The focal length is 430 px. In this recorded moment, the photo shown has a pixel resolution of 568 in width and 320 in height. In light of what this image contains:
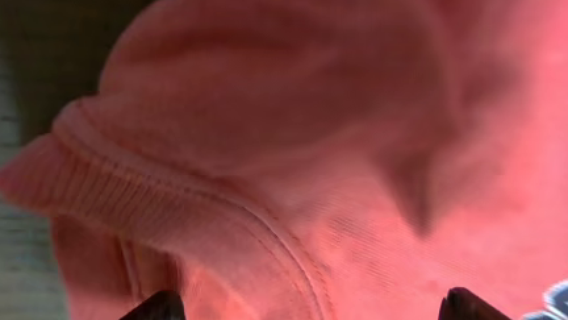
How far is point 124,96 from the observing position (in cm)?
7.8

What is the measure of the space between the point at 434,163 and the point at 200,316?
0.067m

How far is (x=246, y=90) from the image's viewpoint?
8.2cm

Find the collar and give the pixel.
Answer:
(218, 225)

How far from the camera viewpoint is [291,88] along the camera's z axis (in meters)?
0.085

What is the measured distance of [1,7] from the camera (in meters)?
0.075

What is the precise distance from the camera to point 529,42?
0.301ft

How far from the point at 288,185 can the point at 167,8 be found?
43mm

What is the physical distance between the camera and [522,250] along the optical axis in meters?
0.118

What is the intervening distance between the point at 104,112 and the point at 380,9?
0.055m

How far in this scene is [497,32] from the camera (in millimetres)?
90

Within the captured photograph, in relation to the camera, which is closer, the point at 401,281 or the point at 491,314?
the point at 491,314

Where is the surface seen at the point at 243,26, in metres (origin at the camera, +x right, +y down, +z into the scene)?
(-0.007, -0.025, 0.080)

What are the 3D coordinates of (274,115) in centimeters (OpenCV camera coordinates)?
(-0.2, -0.9, 8.6)

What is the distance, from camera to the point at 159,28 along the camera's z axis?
0.252 feet

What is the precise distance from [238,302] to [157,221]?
31 mm

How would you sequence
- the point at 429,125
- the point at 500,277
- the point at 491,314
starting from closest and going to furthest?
1. the point at 491,314
2. the point at 429,125
3. the point at 500,277
